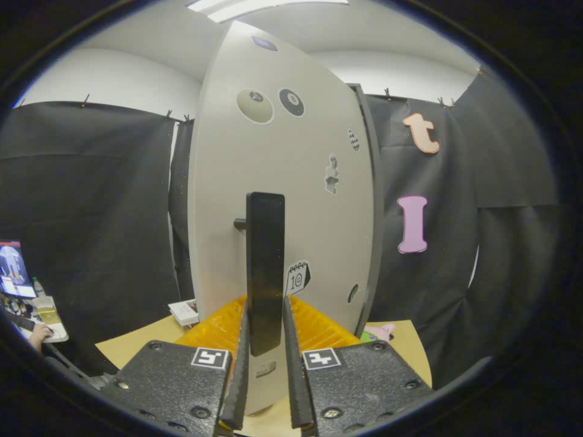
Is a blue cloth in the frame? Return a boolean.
False
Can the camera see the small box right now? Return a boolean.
True
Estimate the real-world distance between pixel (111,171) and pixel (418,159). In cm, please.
155.8 cm
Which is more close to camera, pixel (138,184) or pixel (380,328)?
Pixel (380,328)
